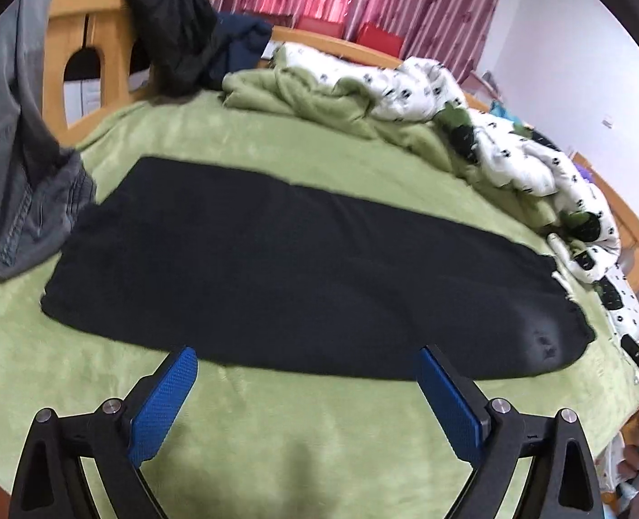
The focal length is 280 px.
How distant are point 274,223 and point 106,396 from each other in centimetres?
28.6

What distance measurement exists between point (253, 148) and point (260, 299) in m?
0.377

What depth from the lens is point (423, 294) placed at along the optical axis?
0.324m

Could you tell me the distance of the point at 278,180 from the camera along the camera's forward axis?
43.2cm

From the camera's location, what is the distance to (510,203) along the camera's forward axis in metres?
0.735

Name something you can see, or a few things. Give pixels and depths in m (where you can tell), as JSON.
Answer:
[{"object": "green bedspread", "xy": [311, 443], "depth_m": 0.192}, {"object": "black jacket", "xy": [172, 23]}]

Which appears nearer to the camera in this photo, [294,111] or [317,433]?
[317,433]

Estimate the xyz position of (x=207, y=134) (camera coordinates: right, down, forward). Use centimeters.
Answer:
(-24.1, -27.7, 52.9)

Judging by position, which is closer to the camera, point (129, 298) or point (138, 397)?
point (138, 397)

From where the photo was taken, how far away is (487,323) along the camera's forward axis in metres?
0.323

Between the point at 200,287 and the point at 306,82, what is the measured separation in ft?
2.176

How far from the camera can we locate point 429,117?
71.0cm

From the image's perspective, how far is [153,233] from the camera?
271 mm

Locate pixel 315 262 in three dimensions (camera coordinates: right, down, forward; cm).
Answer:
(-0.4, 0.4, 31.1)

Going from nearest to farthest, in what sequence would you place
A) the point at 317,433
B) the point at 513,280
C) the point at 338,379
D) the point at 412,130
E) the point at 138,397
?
1. the point at 138,397
2. the point at 317,433
3. the point at 338,379
4. the point at 513,280
5. the point at 412,130

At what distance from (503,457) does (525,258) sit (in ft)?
2.115

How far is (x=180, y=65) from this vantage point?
1.764 ft

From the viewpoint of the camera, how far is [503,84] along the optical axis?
1686 millimetres
